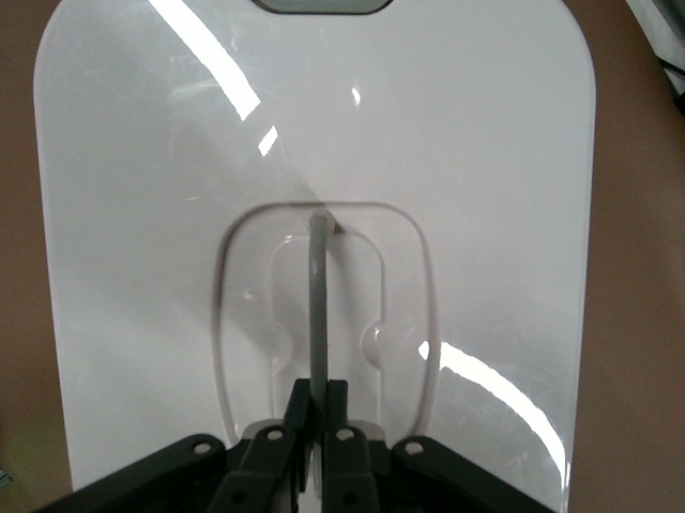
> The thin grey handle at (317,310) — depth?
5.7 in.
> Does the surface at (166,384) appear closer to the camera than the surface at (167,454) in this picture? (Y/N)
N.
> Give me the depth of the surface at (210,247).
6.5 in.
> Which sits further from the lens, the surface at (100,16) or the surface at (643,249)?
The surface at (643,249).
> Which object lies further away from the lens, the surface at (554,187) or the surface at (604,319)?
The surface at (604,319).
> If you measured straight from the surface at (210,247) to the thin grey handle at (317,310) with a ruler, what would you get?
2.1 in.
